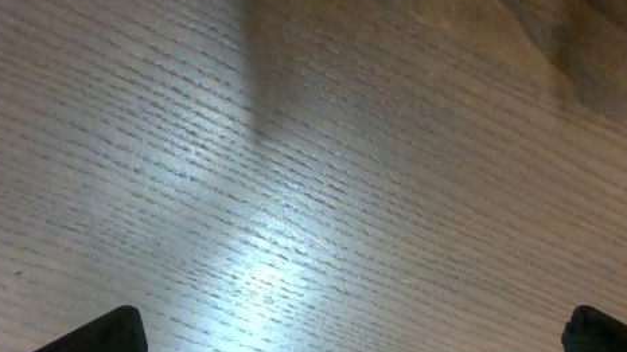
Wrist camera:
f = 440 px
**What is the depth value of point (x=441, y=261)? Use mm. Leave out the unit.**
157

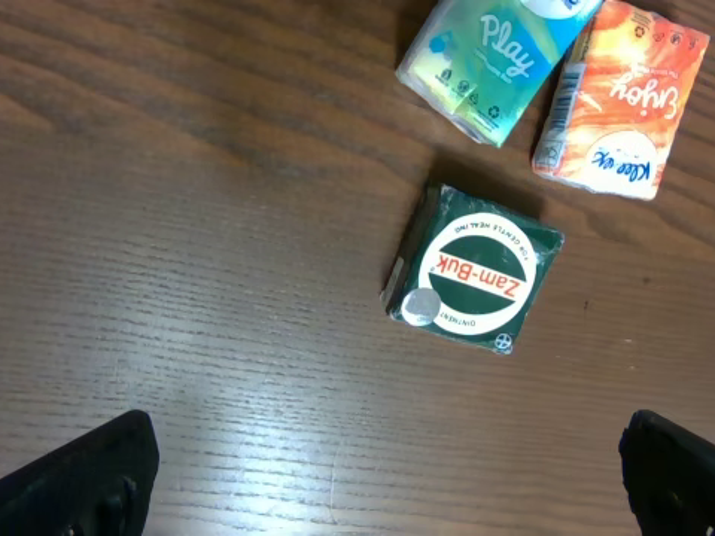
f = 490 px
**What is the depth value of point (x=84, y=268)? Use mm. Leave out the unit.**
204

